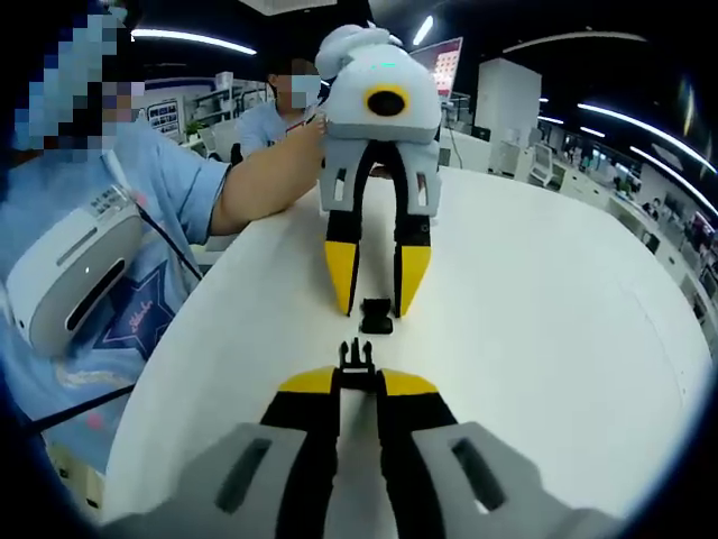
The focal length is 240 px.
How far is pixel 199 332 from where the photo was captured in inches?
5.56

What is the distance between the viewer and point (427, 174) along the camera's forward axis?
0.439ft

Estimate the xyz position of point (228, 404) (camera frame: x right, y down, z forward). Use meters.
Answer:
(-0.074, 0.079, 0.103)

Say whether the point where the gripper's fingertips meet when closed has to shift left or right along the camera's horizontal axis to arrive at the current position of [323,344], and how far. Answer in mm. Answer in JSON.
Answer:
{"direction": "left", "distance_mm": 33}

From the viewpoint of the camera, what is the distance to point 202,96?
2818 millimetres

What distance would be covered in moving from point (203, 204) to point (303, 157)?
0.14m

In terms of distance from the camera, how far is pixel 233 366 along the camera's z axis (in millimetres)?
125

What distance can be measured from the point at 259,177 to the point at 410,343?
0.772ft

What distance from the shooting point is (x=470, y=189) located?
421 mm

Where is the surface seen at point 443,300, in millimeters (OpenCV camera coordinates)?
(68, 27, 178)

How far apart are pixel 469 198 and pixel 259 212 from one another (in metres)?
0.34

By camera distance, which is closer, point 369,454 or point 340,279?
point 369,454

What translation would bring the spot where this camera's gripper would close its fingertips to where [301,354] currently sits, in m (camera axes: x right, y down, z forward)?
(-0.047, -0.001, 0.010)

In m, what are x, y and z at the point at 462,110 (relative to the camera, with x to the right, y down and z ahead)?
(2.286, -3.413, 3.971)

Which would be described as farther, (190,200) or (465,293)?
(190,200)

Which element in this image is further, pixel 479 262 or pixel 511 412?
pixel 479 262

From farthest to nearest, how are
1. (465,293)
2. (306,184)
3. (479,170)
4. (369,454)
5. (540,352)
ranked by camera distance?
(479,170), (306,184), (465,293), (540,352), (369,454)

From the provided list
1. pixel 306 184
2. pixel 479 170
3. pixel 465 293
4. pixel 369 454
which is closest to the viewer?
pixel 369 454

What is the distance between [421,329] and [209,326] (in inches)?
6.12

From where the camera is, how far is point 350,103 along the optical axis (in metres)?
0.10

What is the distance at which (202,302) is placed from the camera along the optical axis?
166 mm

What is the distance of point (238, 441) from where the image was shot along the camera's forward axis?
4.6 cm

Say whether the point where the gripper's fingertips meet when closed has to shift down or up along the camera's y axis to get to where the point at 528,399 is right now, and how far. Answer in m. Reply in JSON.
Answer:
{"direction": "down", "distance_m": 0.030}

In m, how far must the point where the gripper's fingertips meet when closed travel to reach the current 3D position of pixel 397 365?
0.01

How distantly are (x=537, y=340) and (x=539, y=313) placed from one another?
0.111ft

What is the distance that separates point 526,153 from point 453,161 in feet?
6.40

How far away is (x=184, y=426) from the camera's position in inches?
3.33
